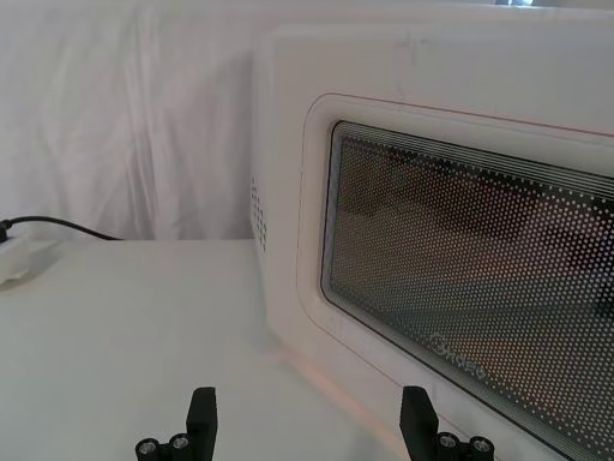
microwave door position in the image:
[494, 299]
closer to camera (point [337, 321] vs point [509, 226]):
Point [509, 226].
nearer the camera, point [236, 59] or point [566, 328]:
Point [566, 328].
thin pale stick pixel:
Not in frame.
